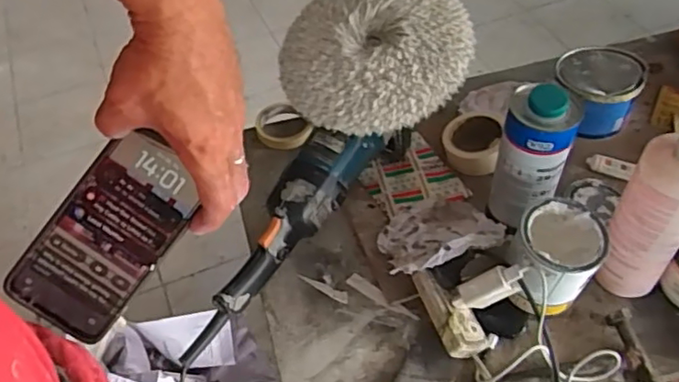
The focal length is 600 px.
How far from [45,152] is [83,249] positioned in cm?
181.5

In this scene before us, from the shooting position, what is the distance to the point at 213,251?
5.433 feet

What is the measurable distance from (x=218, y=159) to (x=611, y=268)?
0.587 meters

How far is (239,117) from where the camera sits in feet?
1.360

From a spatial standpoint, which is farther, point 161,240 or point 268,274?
point 268,274

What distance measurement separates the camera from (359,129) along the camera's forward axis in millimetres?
765

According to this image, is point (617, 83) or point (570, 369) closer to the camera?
point (570, 369)

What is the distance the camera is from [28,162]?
2.025 meters

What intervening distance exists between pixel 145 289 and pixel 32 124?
3.126 ft

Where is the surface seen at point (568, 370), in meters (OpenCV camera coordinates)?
(0.276, 0.216, 0.726)

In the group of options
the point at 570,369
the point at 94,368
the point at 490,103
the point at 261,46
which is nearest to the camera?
the point at 94,368

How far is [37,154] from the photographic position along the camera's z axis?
80.75 inches

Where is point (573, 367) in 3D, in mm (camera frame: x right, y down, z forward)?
(279, 211, 718)

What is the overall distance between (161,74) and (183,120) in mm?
32

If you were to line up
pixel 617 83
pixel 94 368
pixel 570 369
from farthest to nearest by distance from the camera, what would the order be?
pixel 617 83
pixel 570 369
pixel 94 368

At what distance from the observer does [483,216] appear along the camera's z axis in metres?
0.860

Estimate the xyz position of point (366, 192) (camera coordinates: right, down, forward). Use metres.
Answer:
(0.041, 0.002, 0.920)

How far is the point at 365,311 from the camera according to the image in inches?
31.44

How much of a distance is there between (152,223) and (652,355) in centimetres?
63.0

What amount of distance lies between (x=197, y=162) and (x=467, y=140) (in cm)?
65.6

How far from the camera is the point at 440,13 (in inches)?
32.04

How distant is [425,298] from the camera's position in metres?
0.753
